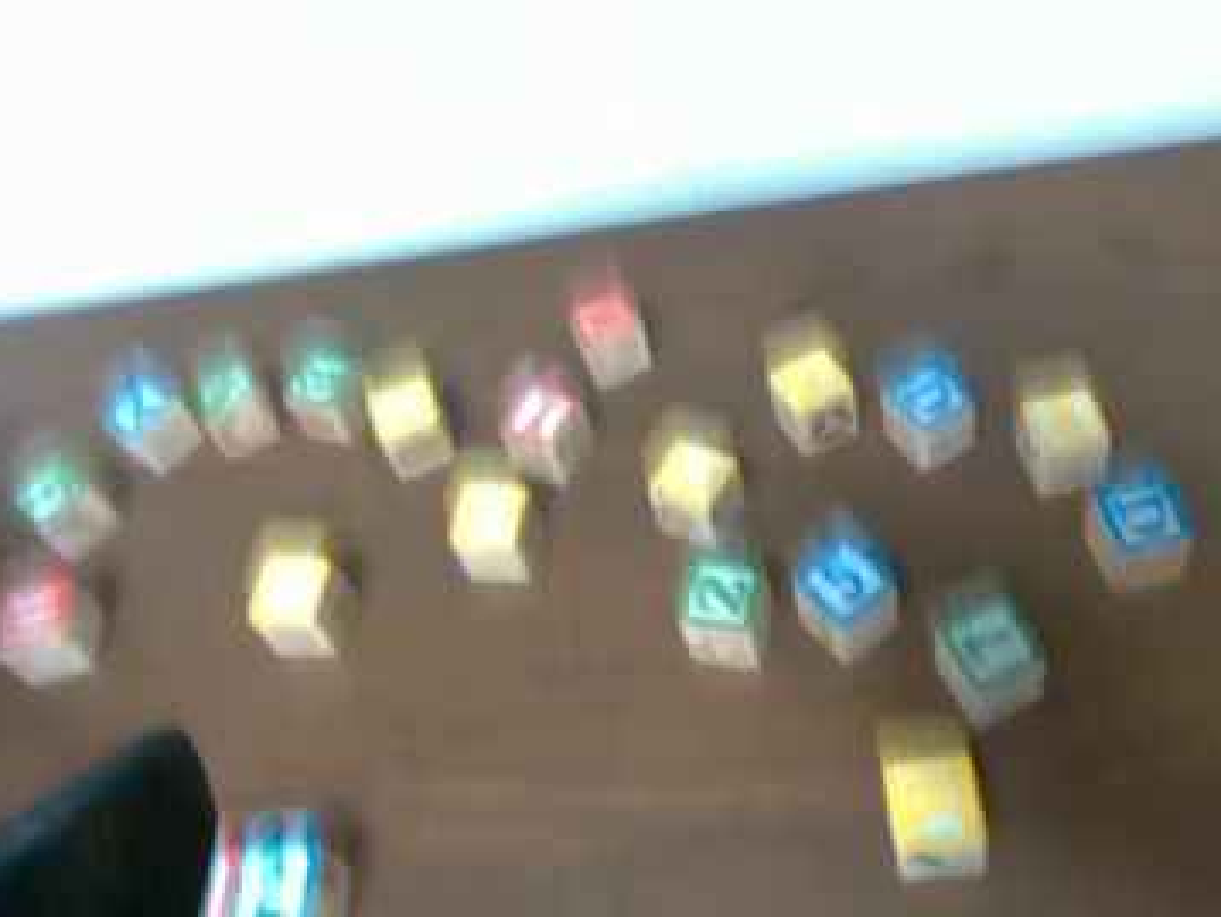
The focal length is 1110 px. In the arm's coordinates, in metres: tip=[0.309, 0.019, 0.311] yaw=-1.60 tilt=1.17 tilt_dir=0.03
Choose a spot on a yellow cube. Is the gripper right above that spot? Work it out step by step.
Yellow cube: pixel (936, 816)
Spot straight below the gripper: below the image
Gap right in the image ≈ 0.030 m
Gap up in the image ≈ 0.104 m
Image right, in the arm's axes = (cos(yaw), sin(yaw)) = (cos(-1.60), sin(-1.60)) = (-0.029, -1.000)
Image up, in the arm's axes = (-sin(yaw), cos(yaw)) = (1.000, -0.029)
Move = gap right × image right + gap up × image up = 0.030 × (-0.029, -1.000) + 0.104 × (1.000, -0.029) = (0.103, -0.033) m
New position = tip + move = (0.309, 0.019) + (0.103, -0.033) = (0.412, -0.014) m
Distance to move = √(0.103² + (-0.033)²) = 0.108 m
Lined up (within 0.02 m)? 0.108 ≥ 0.02, so no
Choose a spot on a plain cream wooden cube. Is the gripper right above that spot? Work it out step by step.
Plain cream wooden cube: pixel (301, 591)
Spot straight below the gripper: below the image
Gap right in the image ≈ -0.221 m
Gap up in the image ≈ 0.205 m
Image right, in the arm's axes = (cos(yaw), sin(yaw)) = (cos(-1.60), sin(-1.60)) = (-0.029, -1.000)
Image up, in the arm's axes = (-sin(yaw), cos(yaw)) = (1.000, -0.029)
Move = gap right × image right + gap up × image up = -0.221 × (-0.029, -1.000) + 0.205 × (1.000, -0.029) = (0.211, 0.215) m
New position = tip + move = (0.309, 0.019) + (0.211, 0.215) = (0.520, 0.234) m
Distance to move = √(0.211² + 0.215²) = 0.301 m
Lined up (within 0.02 m)? 0.301 ≥ 0.02, so no
